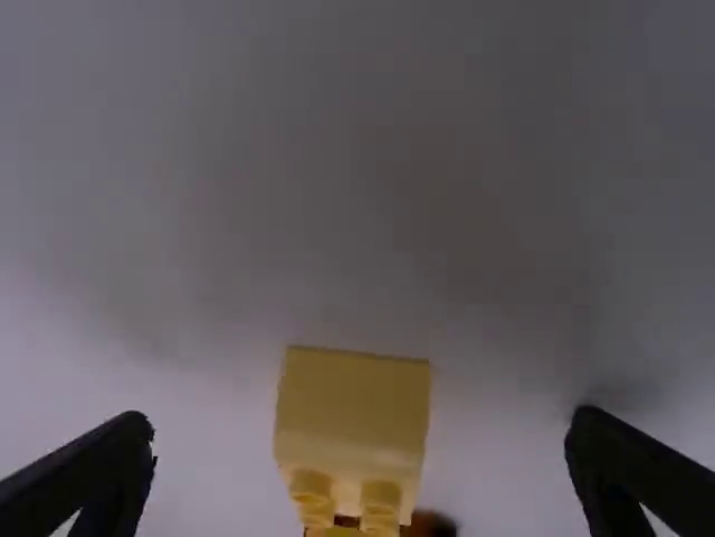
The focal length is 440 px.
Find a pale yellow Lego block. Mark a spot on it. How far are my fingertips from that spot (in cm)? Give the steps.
Where the fingertips would meet: pixel (362, 434), depth ≈ 9.5 cm
Pale yellow Lego block: pixel (352, 408), depth ≈ 9.2 cm
Forward = object depth - fingertip depth = 9.2 - 9.5 = -0.3 cm
Right of the fingertips ≈ -0.2 cm
Down from the fingertips ≈ -0.7 cm
Distance = √(forward² + right² + down²) = √((-0.3)² + (-0.2)² + (-0.7)²) = 0.8 cm
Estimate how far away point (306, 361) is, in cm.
9.6
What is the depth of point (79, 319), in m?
0.103
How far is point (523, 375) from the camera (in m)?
0.092
